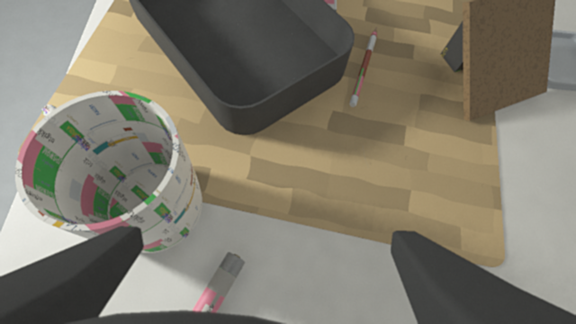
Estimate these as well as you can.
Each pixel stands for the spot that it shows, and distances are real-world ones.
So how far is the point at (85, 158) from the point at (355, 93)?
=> 0.27 metres
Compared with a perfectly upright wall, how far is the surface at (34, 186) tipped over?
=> 0°
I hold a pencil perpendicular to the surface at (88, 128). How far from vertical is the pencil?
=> 89°
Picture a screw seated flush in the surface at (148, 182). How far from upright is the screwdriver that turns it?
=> 0°
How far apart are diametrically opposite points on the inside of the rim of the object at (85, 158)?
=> 0.09 metres
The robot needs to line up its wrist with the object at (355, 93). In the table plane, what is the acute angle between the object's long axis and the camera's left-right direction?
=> 71°
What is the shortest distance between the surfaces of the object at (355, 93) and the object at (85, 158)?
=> 0.19 metres
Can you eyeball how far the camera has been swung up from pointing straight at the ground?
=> 25°
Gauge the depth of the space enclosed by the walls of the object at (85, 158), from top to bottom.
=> 0.11 metres
